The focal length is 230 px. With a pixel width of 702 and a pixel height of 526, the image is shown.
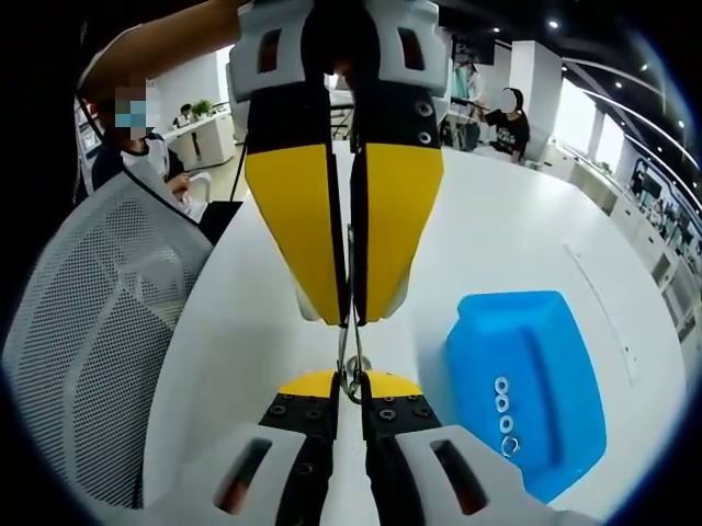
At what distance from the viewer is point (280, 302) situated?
0.211m

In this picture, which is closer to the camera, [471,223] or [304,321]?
[304,321]

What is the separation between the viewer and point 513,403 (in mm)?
134

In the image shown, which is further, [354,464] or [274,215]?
[354,464]

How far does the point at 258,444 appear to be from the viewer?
0.162 feet

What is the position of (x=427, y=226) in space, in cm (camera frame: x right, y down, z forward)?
(10.2, -5.7, 30.2)

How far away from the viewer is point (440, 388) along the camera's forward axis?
15.4cm

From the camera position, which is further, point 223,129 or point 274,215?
point 223,129

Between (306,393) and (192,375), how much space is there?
14.5 centimetres

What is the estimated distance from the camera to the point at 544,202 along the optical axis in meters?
0.408

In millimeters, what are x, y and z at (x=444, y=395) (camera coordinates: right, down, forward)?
(71, 98, 150)

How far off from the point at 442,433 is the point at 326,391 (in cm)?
4.9

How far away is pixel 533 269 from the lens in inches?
9.75

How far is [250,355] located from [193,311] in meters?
0.088

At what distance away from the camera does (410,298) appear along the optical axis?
0.217 meters

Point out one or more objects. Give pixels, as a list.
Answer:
- tweezers (351,330)

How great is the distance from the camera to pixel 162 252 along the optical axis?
0.642ft

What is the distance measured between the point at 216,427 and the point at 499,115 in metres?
2.313
